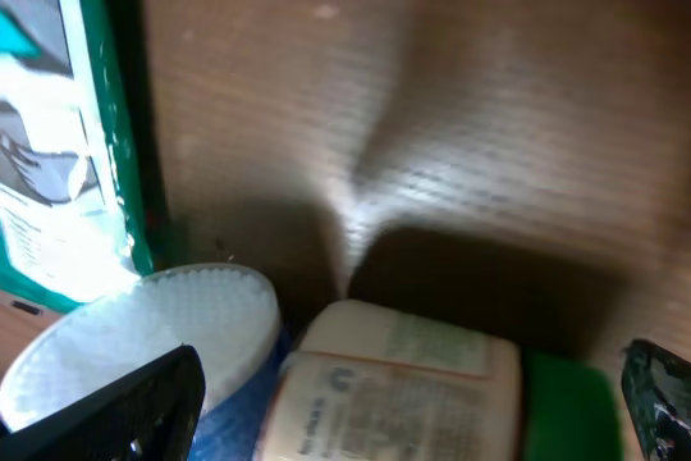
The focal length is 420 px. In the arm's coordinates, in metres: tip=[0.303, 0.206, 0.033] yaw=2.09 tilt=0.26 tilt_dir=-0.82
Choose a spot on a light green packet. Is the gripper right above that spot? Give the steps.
Light green packet: pixel (74, 254)
Going straight down, the gripper lands at: (411, 361)
Error right in the picture ≈ -0.137 m
Error up in the picture ≈ -0.006 m, ignoring height (the point only appears above the landing spot because of the viewpoint)
Picture right, in the arm's axes = (cos(yaw), sin(yaw)) = (cos(2.09), sin(2.09)) = (-0.496, 0.868)
Picture up, in the arm's axes = (-sin(yaw), cos(yaw)) = (-0.868, -0.496)
Move = error right × picture right + error up × picture up = -0.137 × (-0.496, 0.868) + (-0.006) × (-0.868, -0.496) = (0.073, -0.116) m
New position = tip + move = (0.303, 0.206) + (0.073, -0.116) = (0.376, 0.090) m
Length of the move = √(0.073² + (-0.116)²) = 0.137 m
Lined up (within 0.02 m)? 0.137 ≥ 0.02, so no
